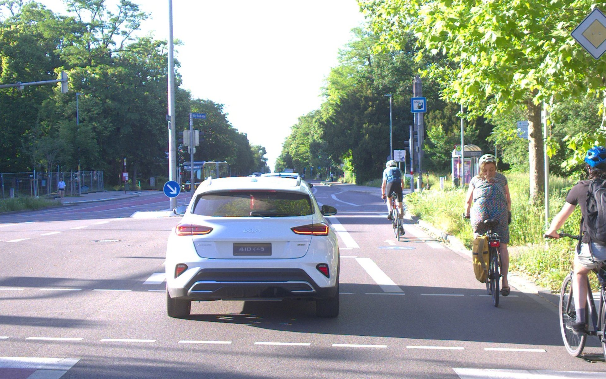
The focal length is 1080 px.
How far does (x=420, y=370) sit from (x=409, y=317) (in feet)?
10.3

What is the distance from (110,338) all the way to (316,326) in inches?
83.2

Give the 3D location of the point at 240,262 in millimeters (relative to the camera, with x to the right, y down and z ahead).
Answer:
(-578, 724, 10313)

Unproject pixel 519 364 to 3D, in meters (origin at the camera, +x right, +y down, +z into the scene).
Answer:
(1.81, 1.47, 8.96)

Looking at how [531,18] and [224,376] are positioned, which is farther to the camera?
[531,18]

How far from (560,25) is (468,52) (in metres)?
1.18

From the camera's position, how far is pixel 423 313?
11999 mm

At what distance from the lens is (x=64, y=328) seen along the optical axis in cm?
1072

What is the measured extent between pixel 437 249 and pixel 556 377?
12.8m

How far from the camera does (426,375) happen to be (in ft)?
27.7

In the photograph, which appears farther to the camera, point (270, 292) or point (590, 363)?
point (270, 292)

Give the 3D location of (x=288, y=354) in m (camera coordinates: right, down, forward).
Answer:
(-0.11, 1.44, 9.30)

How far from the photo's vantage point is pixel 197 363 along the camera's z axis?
879 centimetres

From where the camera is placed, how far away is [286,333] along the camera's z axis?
1060 centimetres

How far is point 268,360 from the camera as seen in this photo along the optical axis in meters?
9.06

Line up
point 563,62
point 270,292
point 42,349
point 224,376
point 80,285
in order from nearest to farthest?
point 224,376 < point 42,349 < point 270,292 < point 563,62 < point 80,285

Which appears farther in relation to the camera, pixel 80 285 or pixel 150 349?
pixel 80 285

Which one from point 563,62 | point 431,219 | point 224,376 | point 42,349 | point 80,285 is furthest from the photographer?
point 431,219

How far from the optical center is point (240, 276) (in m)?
10.3

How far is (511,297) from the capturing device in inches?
503

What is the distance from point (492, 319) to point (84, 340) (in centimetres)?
439

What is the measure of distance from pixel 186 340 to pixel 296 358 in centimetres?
170

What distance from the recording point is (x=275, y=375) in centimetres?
832
